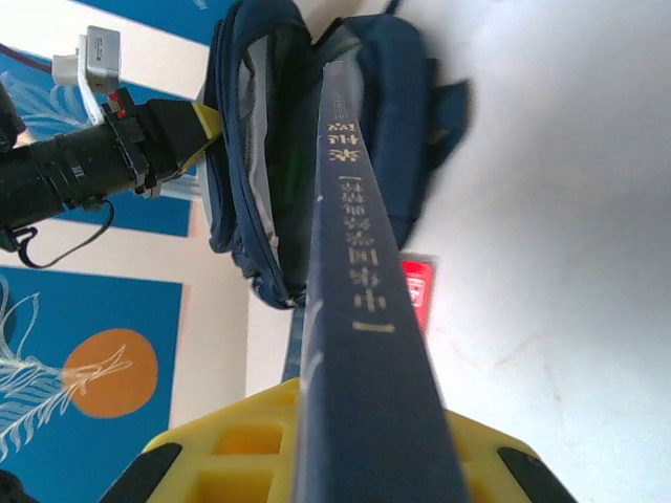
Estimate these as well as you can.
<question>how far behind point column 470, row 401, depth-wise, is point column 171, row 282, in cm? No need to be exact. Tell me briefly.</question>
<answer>Point column 171, row 282 is 60 cm farther back.</answer>
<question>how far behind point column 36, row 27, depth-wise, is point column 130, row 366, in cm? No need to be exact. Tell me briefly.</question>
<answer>Point column 130, row 366 is 18 cm farther back.</answer>
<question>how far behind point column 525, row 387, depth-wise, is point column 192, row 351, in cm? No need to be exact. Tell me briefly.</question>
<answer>Point column 192, row 351 is 60 cm farther back.</answer>
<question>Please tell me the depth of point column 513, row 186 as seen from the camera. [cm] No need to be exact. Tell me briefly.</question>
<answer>Around 27 cm.</answer>
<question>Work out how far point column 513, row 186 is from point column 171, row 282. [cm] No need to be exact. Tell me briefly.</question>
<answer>approx 77 cm</answer>
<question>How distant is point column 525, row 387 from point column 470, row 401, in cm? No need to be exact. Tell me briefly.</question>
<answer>It's about 5 cm.</answer>
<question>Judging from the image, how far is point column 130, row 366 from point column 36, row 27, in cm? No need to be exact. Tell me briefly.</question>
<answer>58 cm or so.</answer>
